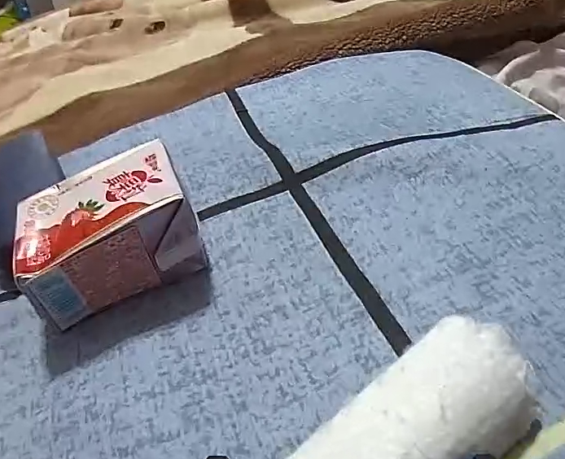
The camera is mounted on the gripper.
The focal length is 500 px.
From the lens, the blue table cloth located at column 441, row 255 is about 0.178 metres away.
The dark blue case located at column 15, row 181 and the pink strawberry milk carton located at column 108, row 238 sit about 0.130 metres from each other.
Relative to the camera, the pink strawberry milk carton located at column 108, row 238 sits at a depth of 0.174 metres.
Measured from the camera, pixel column 93, row 439 is 0.145 metres away.
Between pixel column 472, row 342 and pixel column 338, row 108, the one lying at greater depth is pixel column 338, row 108.
Along the depth axis, pixel column 508, row 99 lies beyond pixel column 282, row 185 by 0.041 metres.
The z-distance from the camera to the dark blue case located at column 15, row 181 is 0.260 metres.
